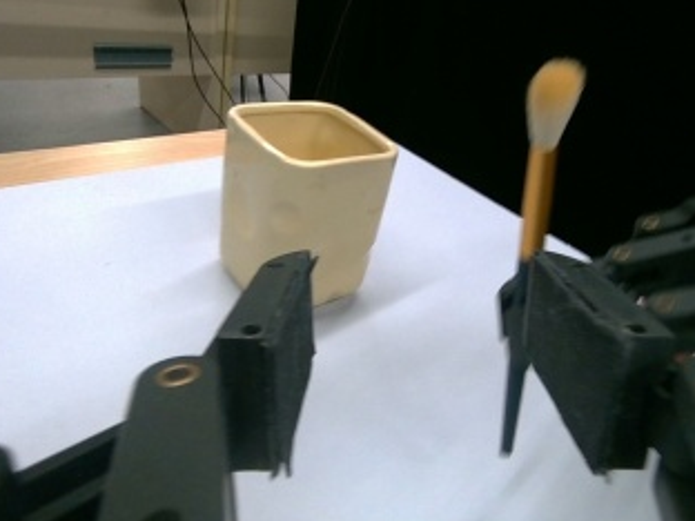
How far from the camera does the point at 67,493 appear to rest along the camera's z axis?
0.218ft

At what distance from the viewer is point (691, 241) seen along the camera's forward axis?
169 mm

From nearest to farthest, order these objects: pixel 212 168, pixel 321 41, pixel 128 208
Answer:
pixel 128 208, pixel 212 168, pixel 321 41

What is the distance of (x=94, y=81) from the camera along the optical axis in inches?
84.14

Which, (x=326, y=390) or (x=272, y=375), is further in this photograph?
(x=326, y=390)

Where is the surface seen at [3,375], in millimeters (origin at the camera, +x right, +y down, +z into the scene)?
(-165, 55, 240)

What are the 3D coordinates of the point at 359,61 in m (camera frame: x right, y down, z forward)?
(0.035, -0.546, 1.322)

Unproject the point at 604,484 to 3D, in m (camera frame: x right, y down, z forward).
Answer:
(0.137, 0.119, 0.249)

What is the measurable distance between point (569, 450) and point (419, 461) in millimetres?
90

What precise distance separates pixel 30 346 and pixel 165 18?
1.383 meters

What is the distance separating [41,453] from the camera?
0.213 metres

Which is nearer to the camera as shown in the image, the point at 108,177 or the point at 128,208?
the point at 128,208

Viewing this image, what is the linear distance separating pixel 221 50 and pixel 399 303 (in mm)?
1428

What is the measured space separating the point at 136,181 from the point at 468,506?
344 millimetres

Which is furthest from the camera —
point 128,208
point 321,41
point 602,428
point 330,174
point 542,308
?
point 321,41

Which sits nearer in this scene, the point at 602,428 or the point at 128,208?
the point at 602,428

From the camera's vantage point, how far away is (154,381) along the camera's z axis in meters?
0.071

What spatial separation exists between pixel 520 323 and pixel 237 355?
0.106m

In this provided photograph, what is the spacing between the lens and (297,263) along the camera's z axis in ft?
0.352

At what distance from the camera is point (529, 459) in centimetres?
25.3

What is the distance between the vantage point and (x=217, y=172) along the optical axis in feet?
1.455

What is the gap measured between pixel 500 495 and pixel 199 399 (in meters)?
0.215

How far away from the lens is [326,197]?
25.8 cm
